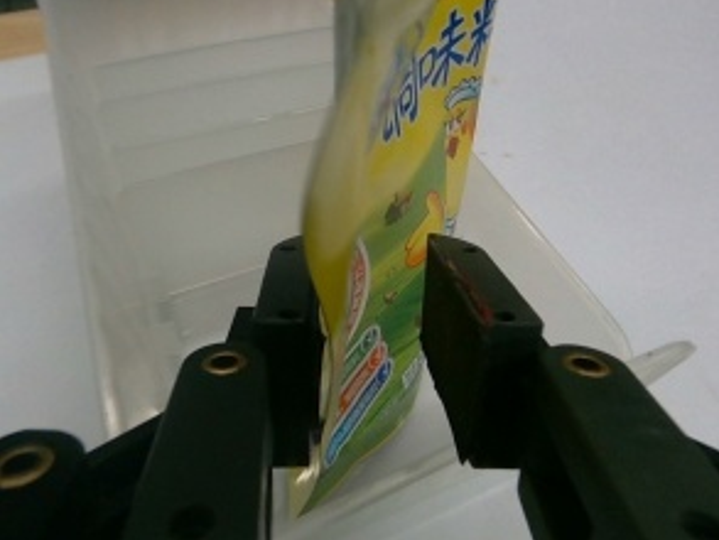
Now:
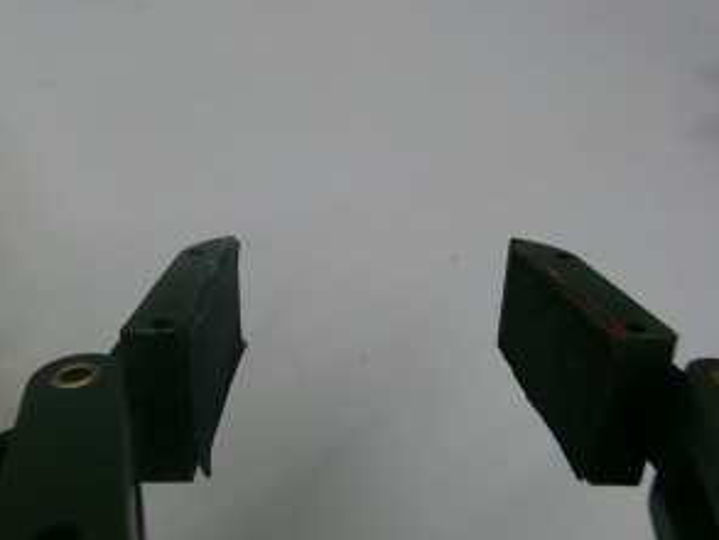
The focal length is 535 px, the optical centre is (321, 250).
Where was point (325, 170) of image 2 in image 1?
[686, 237]
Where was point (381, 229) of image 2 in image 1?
out of view
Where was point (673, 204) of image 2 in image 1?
out of view
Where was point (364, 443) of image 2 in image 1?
out of view
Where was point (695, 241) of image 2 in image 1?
out of view
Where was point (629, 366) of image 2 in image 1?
on the gripper
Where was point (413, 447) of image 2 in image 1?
out of view
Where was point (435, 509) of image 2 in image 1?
out of view
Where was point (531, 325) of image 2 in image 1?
on the gripper
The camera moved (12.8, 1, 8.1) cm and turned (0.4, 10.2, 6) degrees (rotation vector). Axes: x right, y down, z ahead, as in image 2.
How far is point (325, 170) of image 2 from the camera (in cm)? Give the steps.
Same point in image 1: (686, 237)
Lens distortion: small
Without the rotation = (686, 237) rotated by (-0.4, -10.2, -6) degrees = (558, 212)
Parallax in x = 558 - 325 = 233 px
Pixels from centre = 558 - 321 = 237 px
Depth = (focal length * move right - pixels from centre * move ahead) / parallax = (535 * 12.8 - 237 * 8.1) / 233 = (6848 - 1919.7) / 233 = 4928.3 / 233 = 21.2 cm
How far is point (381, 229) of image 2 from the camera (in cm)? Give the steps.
Same point in image 1: out of view, so can't triangulate
Depth ~ 19.2 cm
